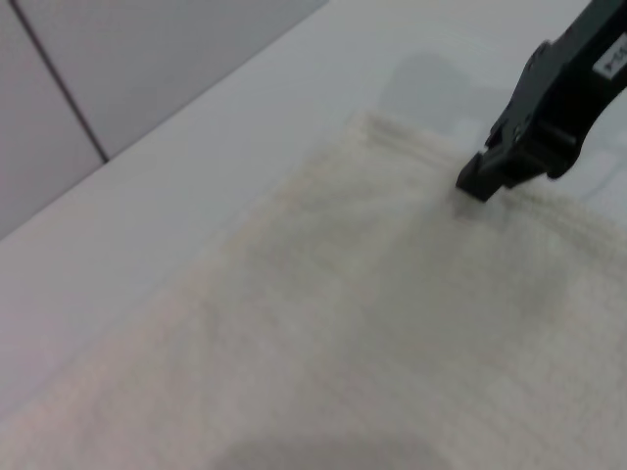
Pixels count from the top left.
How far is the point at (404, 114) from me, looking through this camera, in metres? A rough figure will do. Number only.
0.42
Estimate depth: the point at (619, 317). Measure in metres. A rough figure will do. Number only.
0.31
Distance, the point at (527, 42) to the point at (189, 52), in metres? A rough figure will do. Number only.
0.25
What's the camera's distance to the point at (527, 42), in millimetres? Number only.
446
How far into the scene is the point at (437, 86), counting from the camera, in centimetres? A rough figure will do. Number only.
43
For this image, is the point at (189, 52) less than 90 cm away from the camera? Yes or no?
yes
